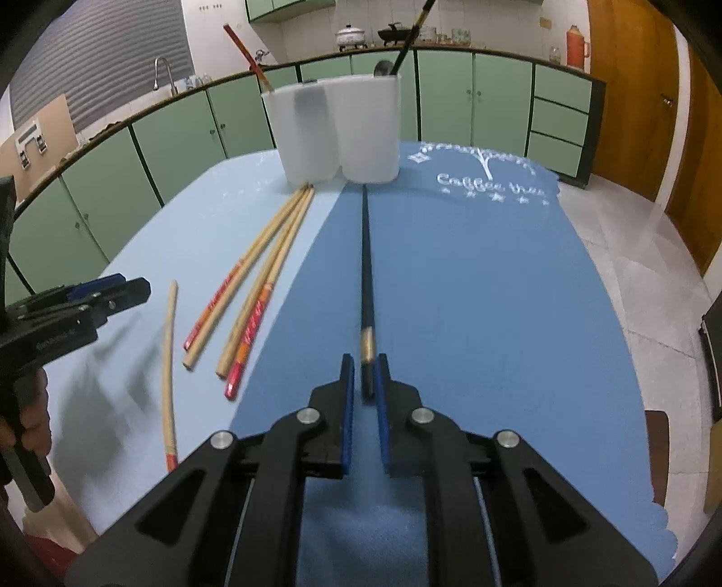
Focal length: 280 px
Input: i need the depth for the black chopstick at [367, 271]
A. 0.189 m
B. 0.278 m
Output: A.
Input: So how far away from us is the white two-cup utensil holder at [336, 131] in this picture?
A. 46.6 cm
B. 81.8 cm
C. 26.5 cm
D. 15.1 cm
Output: C.
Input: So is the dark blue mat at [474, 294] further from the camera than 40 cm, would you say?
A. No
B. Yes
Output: A.
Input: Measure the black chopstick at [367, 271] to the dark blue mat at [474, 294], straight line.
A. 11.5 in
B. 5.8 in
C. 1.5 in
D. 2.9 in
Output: D.
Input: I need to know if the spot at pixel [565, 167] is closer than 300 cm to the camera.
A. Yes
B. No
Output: A.
